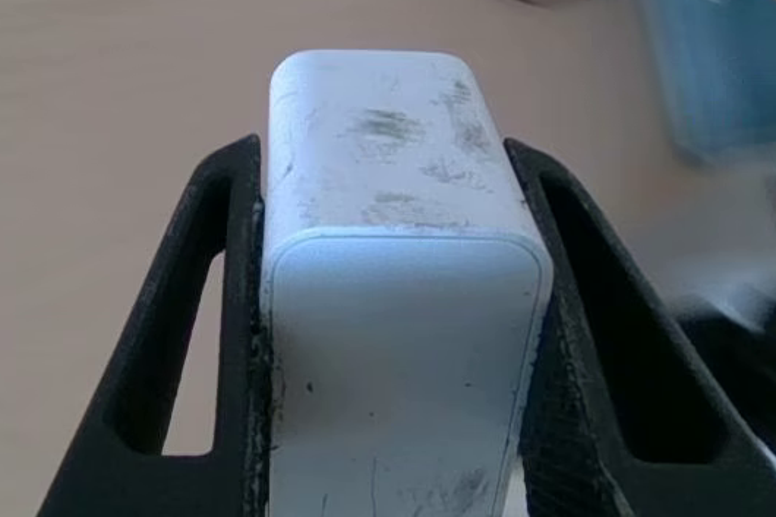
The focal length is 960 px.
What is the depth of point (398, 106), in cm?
11.9
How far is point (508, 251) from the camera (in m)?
0.099
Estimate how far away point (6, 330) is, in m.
0.414
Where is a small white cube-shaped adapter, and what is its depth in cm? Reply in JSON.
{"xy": [403, 362], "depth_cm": 10.4}
